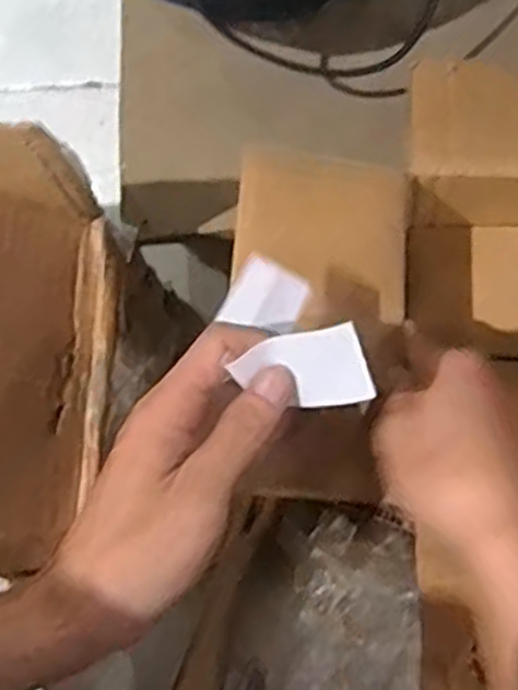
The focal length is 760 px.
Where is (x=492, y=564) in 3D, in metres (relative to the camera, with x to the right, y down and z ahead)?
(0.090, 0.083, 0.297)

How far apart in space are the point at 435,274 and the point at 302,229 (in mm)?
130

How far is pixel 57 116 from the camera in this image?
0.67 metres

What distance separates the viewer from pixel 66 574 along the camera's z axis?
0.30 m

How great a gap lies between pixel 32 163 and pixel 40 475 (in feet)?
0.54

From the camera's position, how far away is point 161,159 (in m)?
0.57

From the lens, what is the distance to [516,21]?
1.797 feet

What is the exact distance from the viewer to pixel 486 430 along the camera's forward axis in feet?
1.05

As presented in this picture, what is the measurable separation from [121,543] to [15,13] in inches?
23.40

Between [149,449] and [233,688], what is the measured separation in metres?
0.30

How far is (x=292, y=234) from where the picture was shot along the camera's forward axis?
0.43 metres

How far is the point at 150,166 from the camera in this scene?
1.865 ft

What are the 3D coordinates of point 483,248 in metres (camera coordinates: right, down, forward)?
(0.158, -0.068, 0.518)

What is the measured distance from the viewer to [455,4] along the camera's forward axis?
562mm

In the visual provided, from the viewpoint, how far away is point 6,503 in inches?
16.34

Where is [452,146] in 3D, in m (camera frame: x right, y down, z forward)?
(0.123, -0.125, 0.461)
